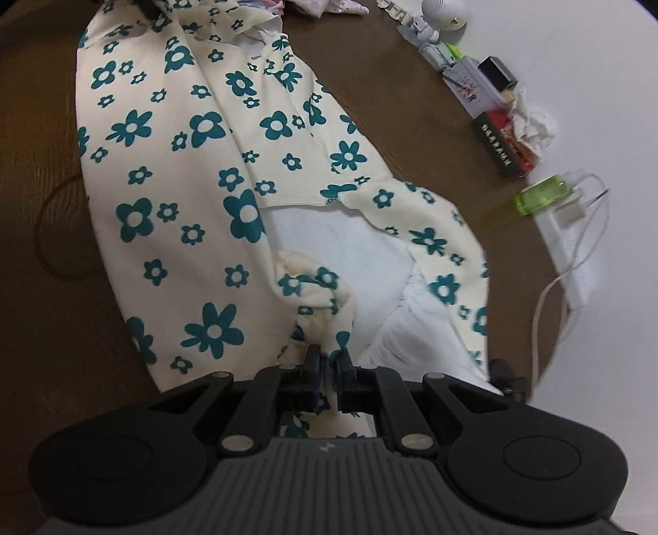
Say which is nearer to the lens: pixel [412, 140] or pixel [168, 380].
pixel [168, 380]
Say which is nearer to the lens: pixel [275, 130] or pixel [281, 30].
pixel [275, 130]
Say which is nearer to the lens: pixel [117, 184] or pixel [353, 133].
pixel [117, 184]
Can you tell how far pixel [459, 228] is from the camera? A rough figure will do.
0.22m
Judging from the image, how far is pixel [412, 140] from pixel [117, 184]? A rough figure will do.
0.28m
What's the length of the vector from pixel [353, 133] to pixel [459, 228]? A rough figure will do.
0.12m
